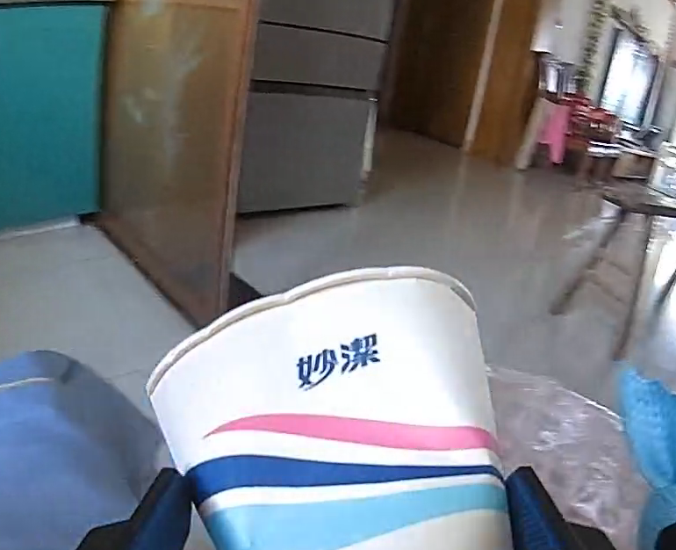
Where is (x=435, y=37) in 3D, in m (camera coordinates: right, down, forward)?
(0.853, -2.137, 4.444)

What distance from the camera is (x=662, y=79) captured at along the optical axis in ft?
15.15

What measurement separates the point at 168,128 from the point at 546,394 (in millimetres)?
1156

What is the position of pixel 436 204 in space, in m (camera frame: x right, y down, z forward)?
(0.487, -0.357, 2.647)

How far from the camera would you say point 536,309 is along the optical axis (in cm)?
167.6

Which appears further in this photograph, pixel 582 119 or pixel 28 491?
pixel 582 119

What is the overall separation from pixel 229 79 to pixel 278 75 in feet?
2.71

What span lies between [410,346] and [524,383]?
256 millimetres

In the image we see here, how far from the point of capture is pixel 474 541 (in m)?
0.09

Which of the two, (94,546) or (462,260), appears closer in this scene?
(94,546)

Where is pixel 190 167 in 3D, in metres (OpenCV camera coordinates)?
(-0.333, -0.250, 1.185)

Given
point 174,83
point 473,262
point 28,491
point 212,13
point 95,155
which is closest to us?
point 28,491

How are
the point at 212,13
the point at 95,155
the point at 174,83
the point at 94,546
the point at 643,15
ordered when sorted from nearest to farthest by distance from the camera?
1. the point at 94,546
2. the point at 212,13
3. the point at 174,83
4. the point at 95,155
5. the point at 643,15

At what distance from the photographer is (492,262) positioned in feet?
6.59

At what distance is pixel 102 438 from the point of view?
11.39 inches

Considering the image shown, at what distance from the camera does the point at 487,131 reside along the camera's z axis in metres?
4.23

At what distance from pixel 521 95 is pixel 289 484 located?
439.4 centimetres

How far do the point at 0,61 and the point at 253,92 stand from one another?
0.84 metres

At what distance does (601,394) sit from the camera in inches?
49.46

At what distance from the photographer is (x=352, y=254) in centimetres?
183.2

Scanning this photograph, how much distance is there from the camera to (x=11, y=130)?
1392mm

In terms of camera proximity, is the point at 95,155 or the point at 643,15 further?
the point at 643,15

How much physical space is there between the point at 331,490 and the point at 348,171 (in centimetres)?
215.5
